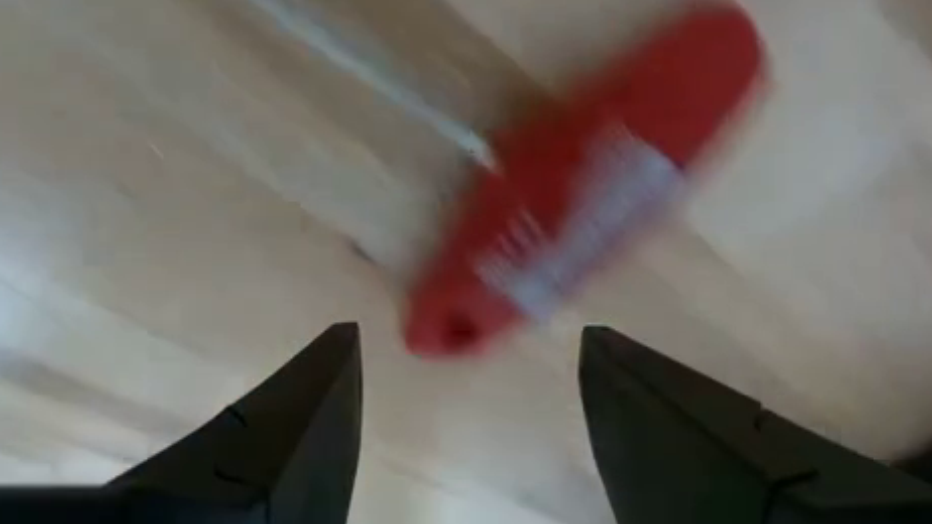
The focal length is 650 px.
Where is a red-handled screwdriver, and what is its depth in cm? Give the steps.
Location: (588, 182)
Edges: (404, 327), (753, 24)
Size in pixels = sqrt((753 - 404)^2 + (327 - 24)^2) = 462 px
True size: about 8.2 cm
Depth = focal length * true size / size in pixels = 650 * 8.2 / 462 = 11.5 cm
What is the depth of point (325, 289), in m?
0.13
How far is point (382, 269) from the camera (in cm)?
13.2
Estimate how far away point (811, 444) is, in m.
0.07
